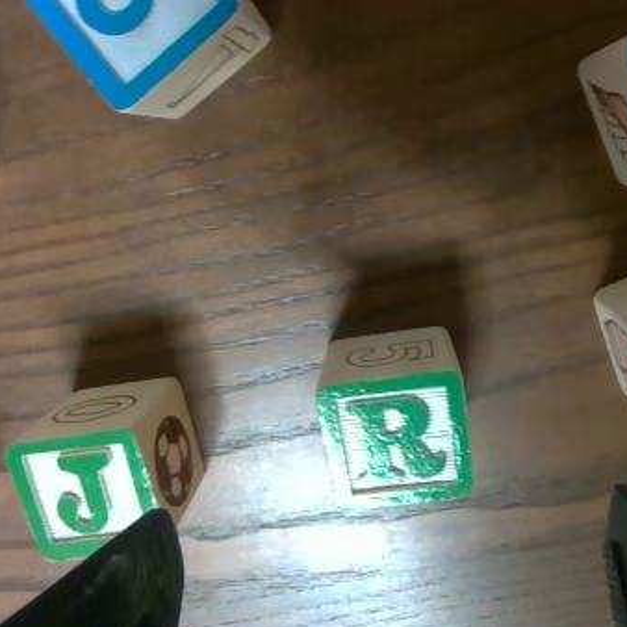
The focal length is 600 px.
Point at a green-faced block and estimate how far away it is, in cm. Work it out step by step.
Pixel: (392, 401)
Opposite edges: (385, 335), (402, 503)
Apparent size = sqrt((402 - 385)**2 + (503 - 335)**2) = 169 px
Physical size ~ 3.8 cm
Depth = focal length * physical size / apparent size = 600 * 3.8 / 169 = 13.5 cm
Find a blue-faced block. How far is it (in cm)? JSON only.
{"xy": [156, 49], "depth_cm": 10.4}
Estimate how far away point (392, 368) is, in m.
0.126
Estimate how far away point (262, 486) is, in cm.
16.4
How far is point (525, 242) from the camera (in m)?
0.143
